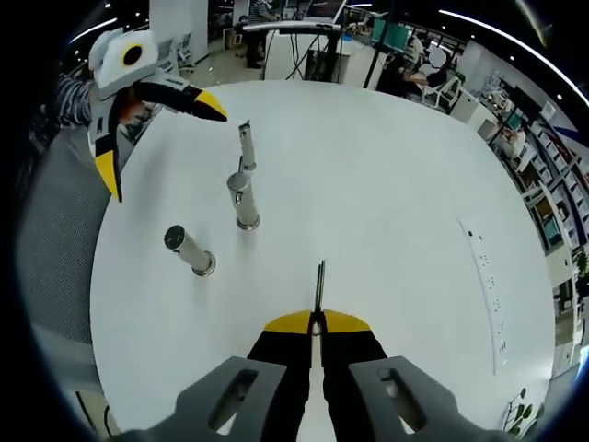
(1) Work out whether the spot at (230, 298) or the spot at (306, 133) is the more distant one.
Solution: spot at (306, 133)
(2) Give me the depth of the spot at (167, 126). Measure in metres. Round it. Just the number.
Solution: 0.28
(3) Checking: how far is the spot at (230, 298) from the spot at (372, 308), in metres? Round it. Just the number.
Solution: 0.14
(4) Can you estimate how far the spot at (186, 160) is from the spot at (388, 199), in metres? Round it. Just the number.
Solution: 0.30
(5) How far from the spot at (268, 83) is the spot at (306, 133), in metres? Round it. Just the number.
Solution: 0.26
